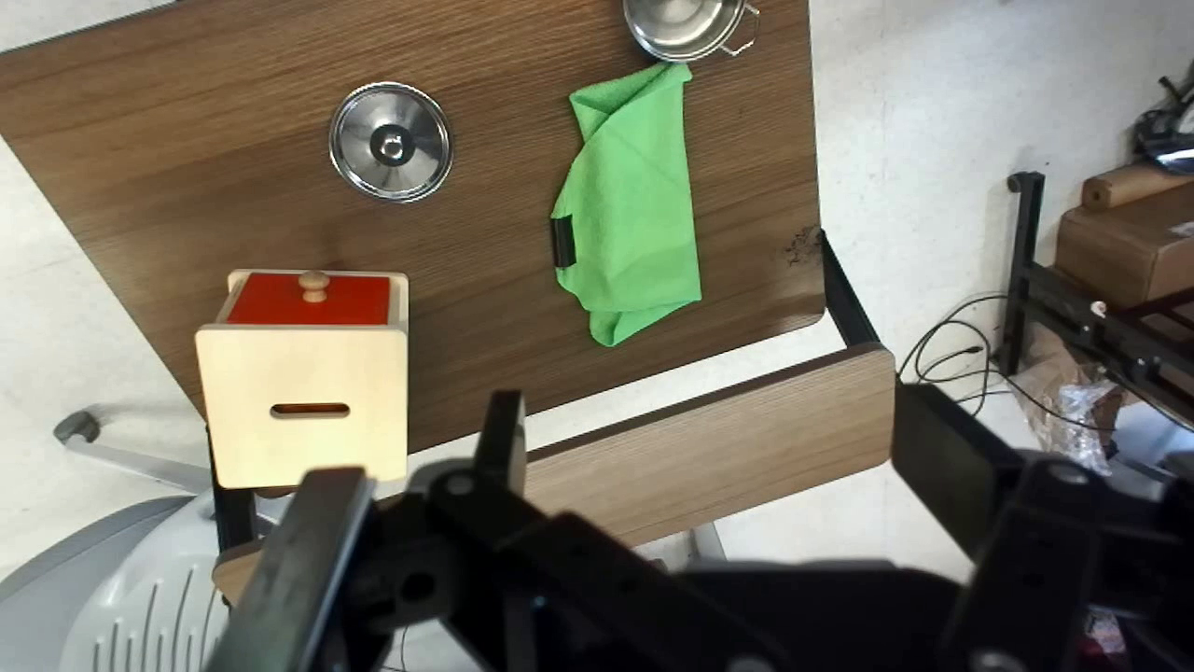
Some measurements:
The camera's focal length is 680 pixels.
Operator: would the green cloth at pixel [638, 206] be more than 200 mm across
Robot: Nope
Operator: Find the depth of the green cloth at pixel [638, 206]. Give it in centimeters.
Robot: 61.0 cm
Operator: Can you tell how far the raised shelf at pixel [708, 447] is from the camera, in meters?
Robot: 0.611 m
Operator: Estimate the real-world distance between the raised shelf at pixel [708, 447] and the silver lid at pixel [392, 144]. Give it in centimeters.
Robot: 37.5 cm
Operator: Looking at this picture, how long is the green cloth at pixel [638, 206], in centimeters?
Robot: 23.3 cm
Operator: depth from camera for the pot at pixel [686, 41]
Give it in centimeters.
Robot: 55.9 cm
